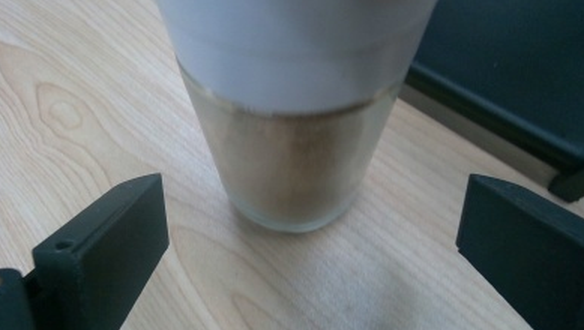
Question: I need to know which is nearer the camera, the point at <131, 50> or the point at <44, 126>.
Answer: the point at <44, 126>

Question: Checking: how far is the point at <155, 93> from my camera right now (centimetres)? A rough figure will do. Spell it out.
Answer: fifteen centimetres

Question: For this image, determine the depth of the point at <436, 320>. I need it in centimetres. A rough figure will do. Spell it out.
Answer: ten centimetres

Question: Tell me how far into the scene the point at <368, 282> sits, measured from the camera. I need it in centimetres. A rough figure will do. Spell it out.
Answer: eleven centimetres

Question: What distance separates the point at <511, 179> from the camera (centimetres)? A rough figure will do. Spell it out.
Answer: thirteen centimetres

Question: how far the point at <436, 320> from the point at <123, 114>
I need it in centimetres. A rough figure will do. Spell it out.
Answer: fourteen centimetres

